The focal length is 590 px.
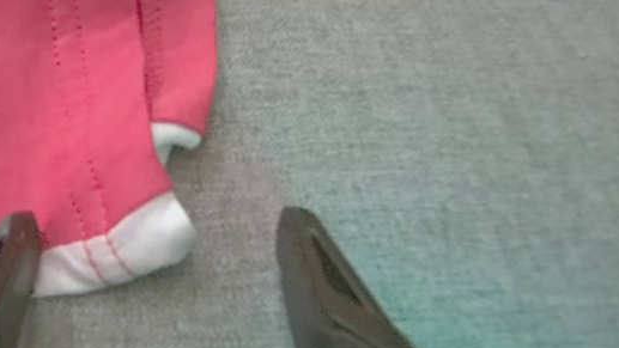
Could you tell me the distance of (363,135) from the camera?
0.476 feet

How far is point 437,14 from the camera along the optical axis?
169 millimetres

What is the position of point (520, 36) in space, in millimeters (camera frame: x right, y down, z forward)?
(52, -35, 171)

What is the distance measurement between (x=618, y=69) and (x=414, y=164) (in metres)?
0.064

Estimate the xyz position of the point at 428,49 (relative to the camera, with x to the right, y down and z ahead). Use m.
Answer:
(0.029, -0.031, 0.162)

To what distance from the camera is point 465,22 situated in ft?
0.557

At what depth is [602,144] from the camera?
159 mm

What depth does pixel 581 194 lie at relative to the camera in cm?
15.0

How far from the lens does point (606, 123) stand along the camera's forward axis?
0.162 metres

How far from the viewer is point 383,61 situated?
15.7 centimetres

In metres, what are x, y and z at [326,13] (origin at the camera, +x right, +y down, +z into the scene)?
(0.004, -0.042, 0.160)

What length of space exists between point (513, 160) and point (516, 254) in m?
0.023

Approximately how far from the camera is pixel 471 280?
0.440ft

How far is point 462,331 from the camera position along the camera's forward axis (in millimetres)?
128

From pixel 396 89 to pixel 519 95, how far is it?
30mm
